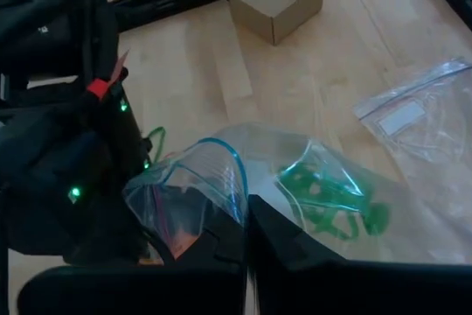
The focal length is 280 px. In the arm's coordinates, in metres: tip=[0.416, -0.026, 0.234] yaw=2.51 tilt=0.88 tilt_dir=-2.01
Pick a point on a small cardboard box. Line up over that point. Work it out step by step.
Small cardboard box: at (271, 17)
Where the gripper would land: (271, 275)
Gap right in the image ≈ 0.033 m
Gap up in the image ≈ 0.330 m
Image right, in the arm's axes = (cos(yaw), sin(yaw)) = (cos(2.51), sin(2.51)) = (-0.807, 0.590)
Image up, in the arm's axes = (-sin(yaw), cos(yaw)) = (-0.590, -0.807)
Move = gap right · image right + gap up · image up = 0.033 · (-0.807, 0.590) + 0.330 · (-0.590, -0.807) = (-0.221, -0.247) m
Target = tip + move = (0.416, -0.026) + (-0.221, -0.247) = (0.195, -0.273) m
Distance to move = √((-0.221)² + (-0.247)²) = 0.331 m
Lined up before moving (within 0.02 m)? 0.331 ≥ 0.02, so no
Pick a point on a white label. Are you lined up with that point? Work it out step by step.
White label: at (411, 112)
Where the gripper would land: (271, 275)
Gap right in the image ≈ 0.186 m
Gap up in the image ≈ 0.179 m
Image right, in the arm's axes = (cos(yaw), sin(yaw)) = (cos(2.51), sin(2.51)) = (-0.807, 0.590)
Image up, in the arm's axes = (-sin(yaw), cos(yaw)) = (-0.590, -0.807)
Move = gap right · image right + gap up · image up = 0.186 · (-0.807, 0.590) + 0.179 · (-0.590, -0.807) = (-0.256, -0.035) m
Target = tip + move = (0.416, -0.026) + (-0.256, -0.035) = (0.160, -0.061) m
Distance to move = √((-0.256)² + (-0.035)²) = 0.258 m
Lined up (within 0.02 m)? 0.258 ≥ 0.02, so no
